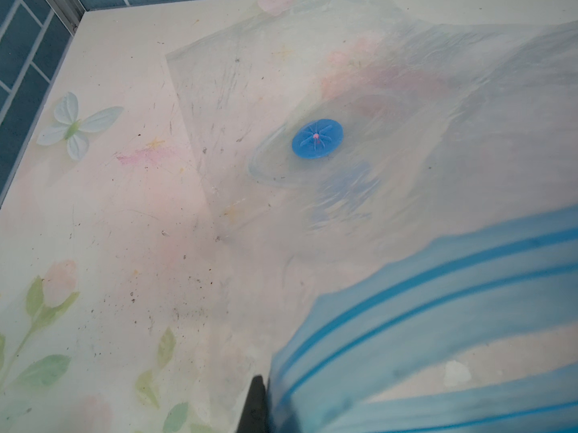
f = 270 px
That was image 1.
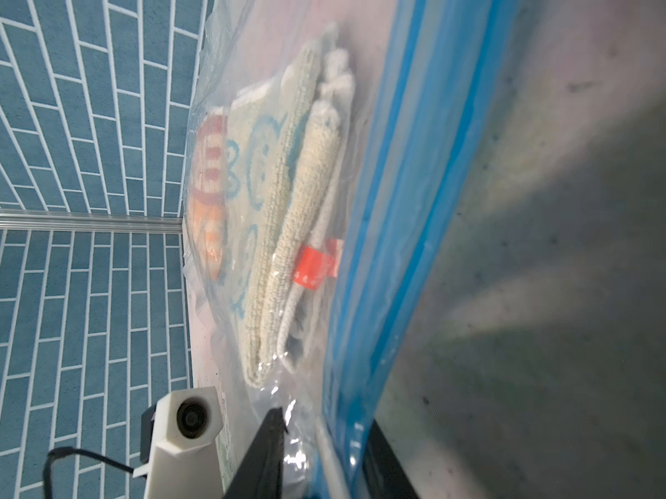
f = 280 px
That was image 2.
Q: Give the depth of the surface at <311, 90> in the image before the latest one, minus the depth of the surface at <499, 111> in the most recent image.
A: 24.4cm
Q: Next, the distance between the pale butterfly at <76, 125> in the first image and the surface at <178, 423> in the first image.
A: 34.0cm
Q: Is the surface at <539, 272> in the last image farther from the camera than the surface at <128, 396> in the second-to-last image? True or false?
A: false
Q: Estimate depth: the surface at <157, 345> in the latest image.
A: 64.6cm
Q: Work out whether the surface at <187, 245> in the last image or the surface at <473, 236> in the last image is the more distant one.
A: the surface at <187, 245> in the last image
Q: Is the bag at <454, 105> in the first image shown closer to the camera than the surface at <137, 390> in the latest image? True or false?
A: true
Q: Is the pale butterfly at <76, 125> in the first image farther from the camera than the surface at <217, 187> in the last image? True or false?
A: true
